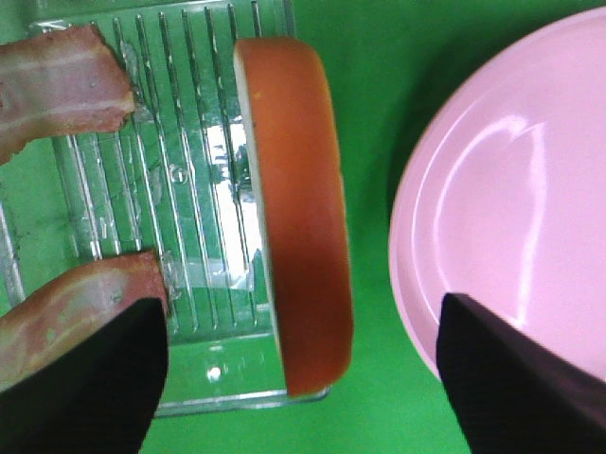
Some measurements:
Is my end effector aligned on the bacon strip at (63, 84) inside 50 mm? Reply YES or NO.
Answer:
NO
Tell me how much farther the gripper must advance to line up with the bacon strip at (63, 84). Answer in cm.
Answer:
12.8 cm
